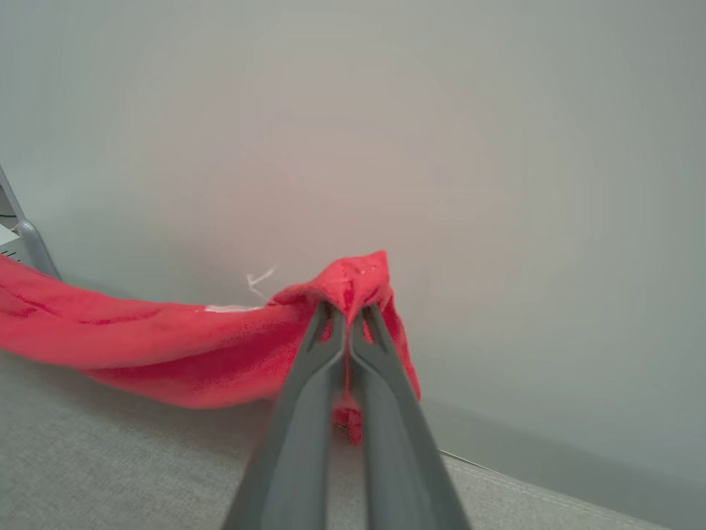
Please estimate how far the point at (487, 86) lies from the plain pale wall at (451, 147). The distance is about 1.9 in.
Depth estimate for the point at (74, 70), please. It's 13.8 in away.
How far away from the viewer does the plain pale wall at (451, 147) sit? About 11.2 in from the camera.
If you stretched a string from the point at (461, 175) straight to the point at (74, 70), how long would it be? Around 16.0 in, point to point.
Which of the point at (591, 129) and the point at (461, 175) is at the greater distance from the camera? The point at (461, 175) is farther.
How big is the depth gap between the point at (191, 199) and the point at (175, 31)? Depth difference is 4.2 in.
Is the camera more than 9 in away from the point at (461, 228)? Yep
